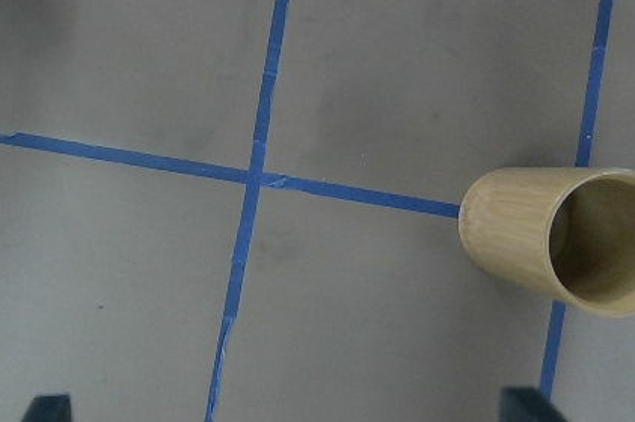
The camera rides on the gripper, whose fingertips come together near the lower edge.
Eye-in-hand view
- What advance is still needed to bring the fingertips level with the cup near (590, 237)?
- 31 centimeters
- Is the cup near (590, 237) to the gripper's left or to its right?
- right
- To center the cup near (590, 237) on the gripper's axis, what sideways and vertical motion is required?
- right: 23 centimeters; down: 3 centimeters
